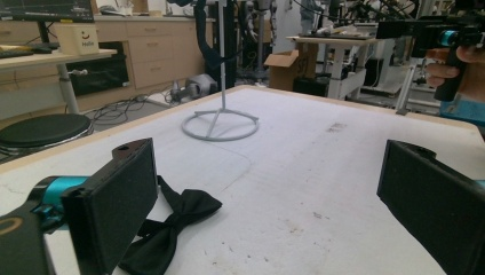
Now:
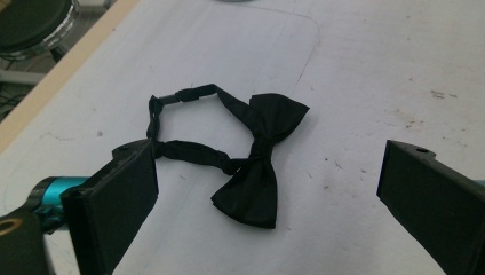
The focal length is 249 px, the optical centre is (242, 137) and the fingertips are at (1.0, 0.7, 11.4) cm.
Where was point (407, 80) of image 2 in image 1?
[299, 203]
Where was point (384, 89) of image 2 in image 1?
[282, 206]
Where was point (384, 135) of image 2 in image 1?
[273, 234]
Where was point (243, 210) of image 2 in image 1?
[135, 262]
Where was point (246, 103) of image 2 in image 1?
[179, 194]
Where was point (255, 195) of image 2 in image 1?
[152, 253]
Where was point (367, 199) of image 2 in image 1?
out of view
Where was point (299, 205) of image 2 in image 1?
[186, 272]
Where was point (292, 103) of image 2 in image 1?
[211, 199]
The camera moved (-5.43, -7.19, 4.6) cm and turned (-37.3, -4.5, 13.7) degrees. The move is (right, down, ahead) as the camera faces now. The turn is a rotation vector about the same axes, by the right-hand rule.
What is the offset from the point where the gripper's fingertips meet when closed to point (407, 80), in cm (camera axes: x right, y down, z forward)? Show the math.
Same point in image 1: (299, 203)
Lens distortion: small
Corrected for the turn = (299, 203) rotated by (37.3, 4.5, -13.7) degrees = (319, 15)
Shift in x = 319 - 407 = -88 px
Pixels from centre = 319 - 242 = 77 px
Depth = (focal length * move right - pixels from centre * move ahead) / shift = (249 * (-5.43) - 77 * 4.6) / (-88) = (-1352.07 - 354.2) / (-88) = -1706.27 / (-88) = 19.4 cm
Right of the camera = (x - centre x) * depth / focal length = (407 - 242) * 19.4 / 249 = 12.9 cm
Down from the camera = (y - centre y) * depth / focal length = (80 - 137) * 19.4 / 249 = -4.4 cm
From the fingertips = (right, down, depth) - fingertips = (12.9, -4.4, 19.4) - (1.0, 0.7, 11.4) = (11.9, -5.1, 8.0) cm
Between the fingers? no
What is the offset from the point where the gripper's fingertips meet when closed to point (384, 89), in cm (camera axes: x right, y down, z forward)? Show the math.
Same point in image 1: (282, 206)
Lens distortion: small
Corrected for the turn = (282, 206) rotated by (37.3, 4.5, -13.7) degrees = (301, 23)
Shift in x = 301 - 384 = -83 px
Pixels from centre = 301 - 242 = 59 px
Depth = (focal length * move right - pixels from centre * move ahead) / shift = (249 * (-5.43) - 59 * 4.6) / (-83) = (-1352.07 - 271.4) / (-83) = -1623.47 / (-83) = 19.6 cm
Right of the camera = (x - centre x) * depth / focal length = (384 - 242) * 19.6 / 249 = 11.2 cm
Down from the camera = (y - centre y) * depth / focal length = (89 - 137) * 19.6 / 249 = -3.8 cm
From the fingertips = (right, down, depth) - fingertips = (11.2, -3.8, 19.6) - (1.0, 0.7, 11.4) = (10.2, -4.5, 8.2) cm
Between the fingers? no
